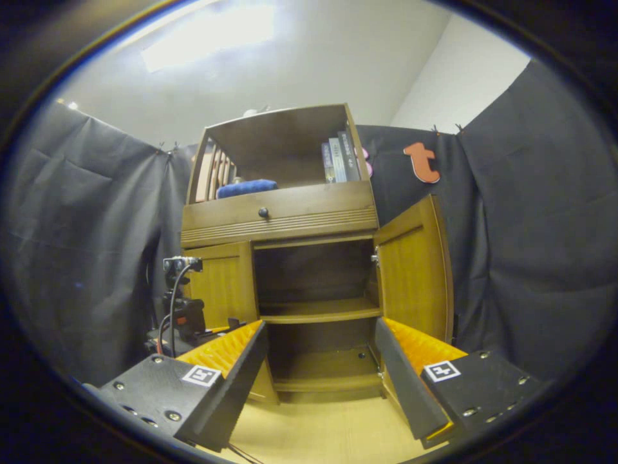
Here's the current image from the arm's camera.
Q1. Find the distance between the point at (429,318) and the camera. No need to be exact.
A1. 229 mm

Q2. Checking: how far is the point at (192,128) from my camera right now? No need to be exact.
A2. 1875 mm

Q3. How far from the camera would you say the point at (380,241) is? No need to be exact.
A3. 438 mm

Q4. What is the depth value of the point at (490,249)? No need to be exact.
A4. 754 mm

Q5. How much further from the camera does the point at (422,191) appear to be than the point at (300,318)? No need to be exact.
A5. 408 mm

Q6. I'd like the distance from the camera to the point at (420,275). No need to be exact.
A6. 265 mm

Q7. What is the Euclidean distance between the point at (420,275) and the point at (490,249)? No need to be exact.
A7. 911 mm

